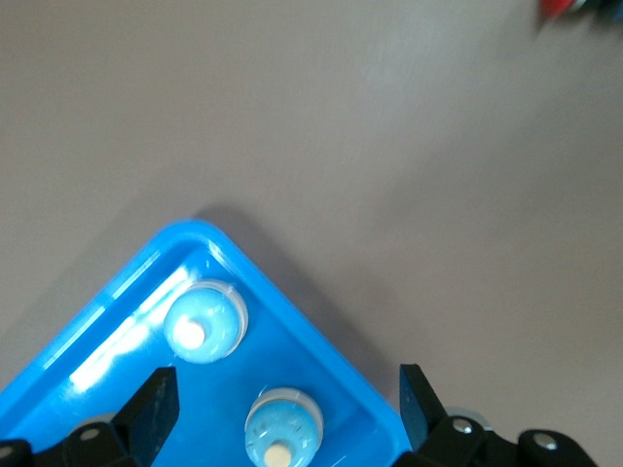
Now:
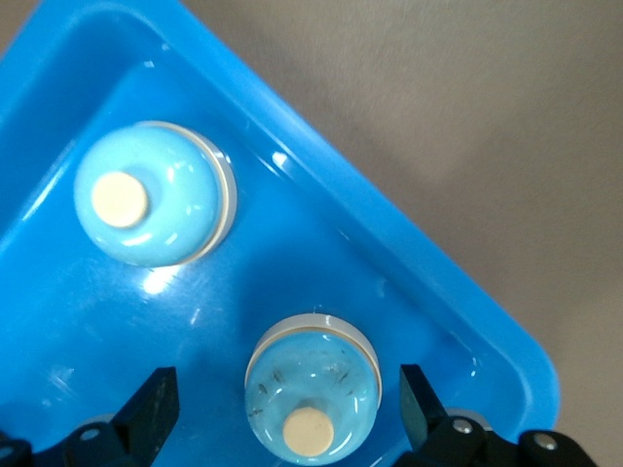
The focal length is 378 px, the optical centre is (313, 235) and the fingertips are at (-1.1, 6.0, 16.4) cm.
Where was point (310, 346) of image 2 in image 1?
[282, 410]
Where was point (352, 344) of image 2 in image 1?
[306, 410]
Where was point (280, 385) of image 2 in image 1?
[264, 430]
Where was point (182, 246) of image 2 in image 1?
[219, 353]
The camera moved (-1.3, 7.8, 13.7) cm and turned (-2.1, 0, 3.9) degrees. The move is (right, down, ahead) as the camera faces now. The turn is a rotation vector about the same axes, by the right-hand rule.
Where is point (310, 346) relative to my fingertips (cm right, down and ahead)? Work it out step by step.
Match in image 1: (282, 410)
Lens distortion: small
With the camera's turn undone = (282, 410) rotated by (2.1, 0, -3.9) degrees = (294, 395)
Parallax in y = 395 - 346 = 49 px
Pixels from centre = 395 - 235 = 160 px
Depth = (focal length * move down - pixels from centre * move ahead) / parallax = (378 * 7.8 - 160 * 13.7) / 49 = (2948.4 - 2192) / 49 = 756.4 / 49 = 15.4 cm
Right of the camera = (x - centre x) * depth / focal length = (310 - 313) * 15.4 / 378 = -0.1 cm
Down from the camera = (y - centre y) * depth / focal length = (346 - 235) * 15.4 / 378 = 4.5 cm
From the fingertips = (right, down, depth) - fingertips = (-0.1, 4.5, 15.4) - (-1.1, 6.0, 16.4) = (1.0, -1.5, -1.0) cm
Between the fingers? maybe
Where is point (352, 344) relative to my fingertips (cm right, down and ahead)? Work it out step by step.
Match in image 1: (306, 410)
Lens distortion: small
With the camera's turn undone = (306, 410) rotated by (2.1, 0, -3.9) degrees = (317, 394)
Parallax in y = 394 - 344 = 50 px
Pixels from centre = 394 - 235 = 159 px
Depth = (focal length * move down - pixels from centre * move ahead) / parallax = (378 * 7.8 - 159 * 13.7) / 50 = (2948.4 - 2178.3) / 50 = 770.1 / 50 = 15.4 cm
Right of the camera = (x - centre x) * depth / focal length = (352 - 313) * 15.4 / 378 = 1.6 cm
Down from the camera = (y - centre y) * depth / focal length = (344 - 235) * 15.4 / 378 = 4.4 cm
From the fingertips = (right, down, depth) - fingertips = (1.6, 4.4, 15.4) - (-1.1, 6.0, 16.4) = (2.7, -1.6, -1.0) cm
Between the fingers? maybe
